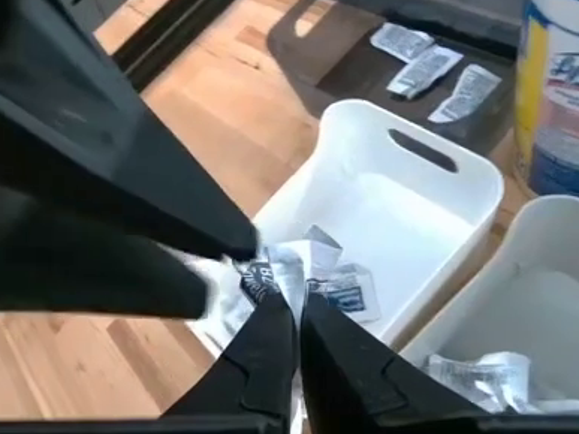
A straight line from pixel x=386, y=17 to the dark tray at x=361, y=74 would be three inches long.
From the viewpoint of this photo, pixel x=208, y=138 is twenty inches away.
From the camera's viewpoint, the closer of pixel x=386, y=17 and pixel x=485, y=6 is pixel x=485, y=6.
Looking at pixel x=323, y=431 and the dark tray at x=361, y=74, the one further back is the dark tray at x=361, y=74.
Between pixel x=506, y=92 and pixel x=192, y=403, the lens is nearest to pixel x=192, y=403.
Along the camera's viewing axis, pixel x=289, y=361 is three inches out.
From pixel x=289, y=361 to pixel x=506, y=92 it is fifteen inches.
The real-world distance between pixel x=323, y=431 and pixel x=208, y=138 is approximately seventeen inches.
